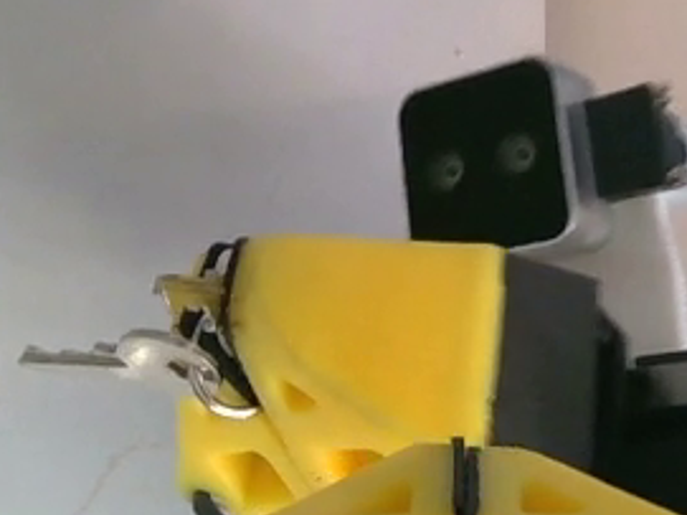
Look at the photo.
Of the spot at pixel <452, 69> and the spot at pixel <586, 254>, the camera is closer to the spot at pixel <586, 254>.
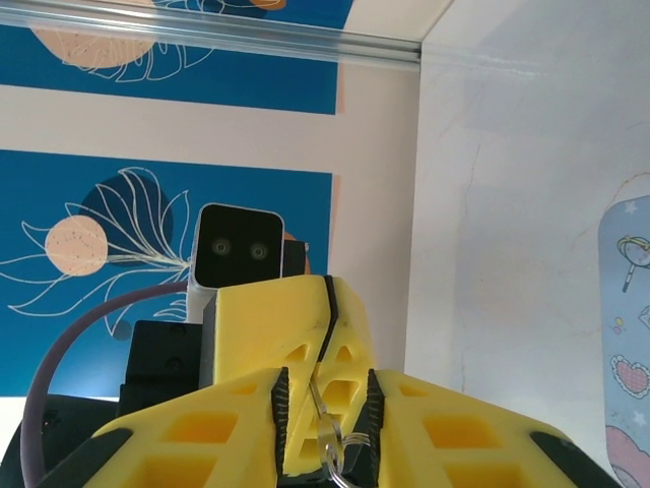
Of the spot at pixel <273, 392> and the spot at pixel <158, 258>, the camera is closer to the spot at pixel <273, 392>.
